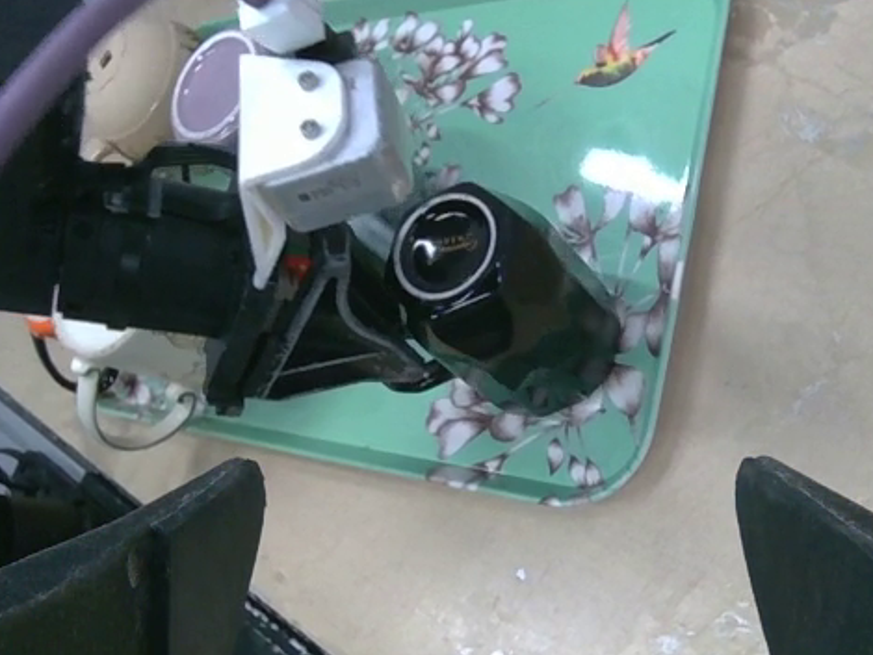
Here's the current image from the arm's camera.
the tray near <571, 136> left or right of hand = right
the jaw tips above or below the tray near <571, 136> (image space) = below
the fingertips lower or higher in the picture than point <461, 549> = higher
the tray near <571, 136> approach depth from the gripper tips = 12.1in
